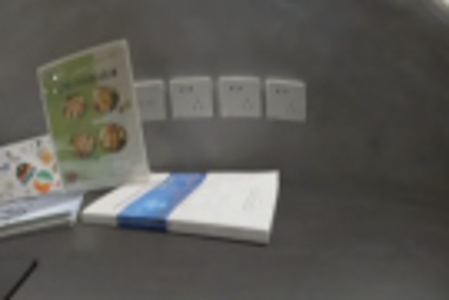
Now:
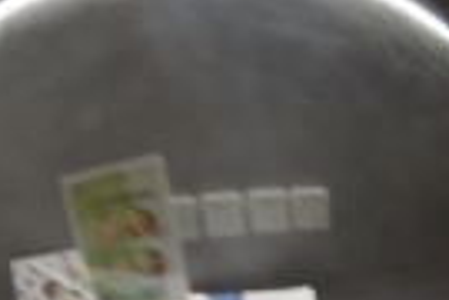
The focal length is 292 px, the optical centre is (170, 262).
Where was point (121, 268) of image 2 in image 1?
[84, 144]
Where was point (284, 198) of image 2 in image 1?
[255, 85]
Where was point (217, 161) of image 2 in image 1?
[187, 49]
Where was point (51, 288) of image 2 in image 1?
[24, 171]
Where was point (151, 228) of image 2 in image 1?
[115, 105]
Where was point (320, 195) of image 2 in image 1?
[296, 86]
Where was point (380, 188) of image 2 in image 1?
[365, 95]
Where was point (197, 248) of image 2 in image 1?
[162, 128]
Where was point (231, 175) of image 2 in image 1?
[200, 61]
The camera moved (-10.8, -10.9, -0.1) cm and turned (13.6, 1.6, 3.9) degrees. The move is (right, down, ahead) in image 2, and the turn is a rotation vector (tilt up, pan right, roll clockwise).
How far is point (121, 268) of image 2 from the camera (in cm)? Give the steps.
Match in image 1: (84, 144)
Lens distortion: too large to triangulate
Estimated depth: about 60.3 cm
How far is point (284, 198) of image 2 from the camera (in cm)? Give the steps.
Match in image 1: (255, 85)
Lens distortion: too large to triangulate
Estimated depth: about 59.5 cm
